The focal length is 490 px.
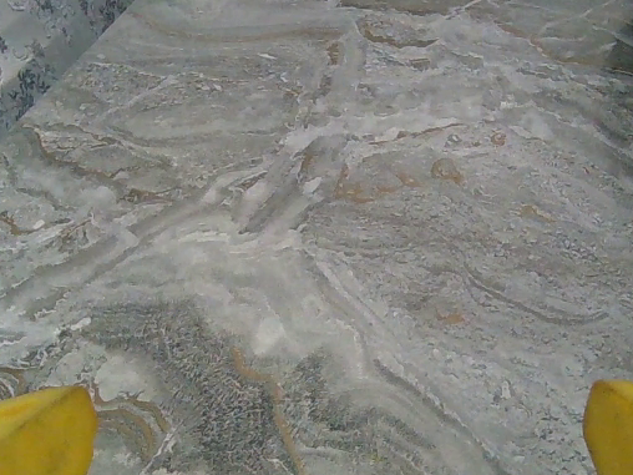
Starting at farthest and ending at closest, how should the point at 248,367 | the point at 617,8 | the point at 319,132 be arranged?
1. the point at 617,8
2. the point at 319,132
3. the point at 248,367

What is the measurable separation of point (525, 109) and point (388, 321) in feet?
0.460

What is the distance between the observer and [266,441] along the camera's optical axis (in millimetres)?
156

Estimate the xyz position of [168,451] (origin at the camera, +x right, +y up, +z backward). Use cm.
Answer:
(-4.7, -6.8, -15.7)

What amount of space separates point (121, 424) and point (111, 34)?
0.269 metres

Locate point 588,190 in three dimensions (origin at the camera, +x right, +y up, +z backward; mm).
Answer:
(118, 20, -207)

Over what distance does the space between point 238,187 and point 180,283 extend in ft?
0.179

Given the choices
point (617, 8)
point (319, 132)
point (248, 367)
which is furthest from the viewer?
point (617, 8)

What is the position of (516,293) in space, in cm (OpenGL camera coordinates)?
(7.4, -2.1, -18.0)

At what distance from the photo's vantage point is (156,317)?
18.9 centimetres

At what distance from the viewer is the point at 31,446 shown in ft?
0.256

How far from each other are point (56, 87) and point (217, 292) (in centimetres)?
19.1

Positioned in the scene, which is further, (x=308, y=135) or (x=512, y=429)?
(x=308, y=135)

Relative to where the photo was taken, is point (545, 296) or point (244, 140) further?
point (244, 140)

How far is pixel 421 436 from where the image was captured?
153 mm

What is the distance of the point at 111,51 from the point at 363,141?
18.8 centimetres

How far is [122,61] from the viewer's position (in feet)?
1.004

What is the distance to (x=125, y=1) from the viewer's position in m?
0.423

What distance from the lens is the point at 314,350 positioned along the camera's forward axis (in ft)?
0.570

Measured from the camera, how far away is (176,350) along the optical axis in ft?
0.588

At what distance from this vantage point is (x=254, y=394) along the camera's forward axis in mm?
166

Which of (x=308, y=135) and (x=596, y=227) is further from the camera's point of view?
(x=308, y=135)

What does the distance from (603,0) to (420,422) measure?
0.970 feet
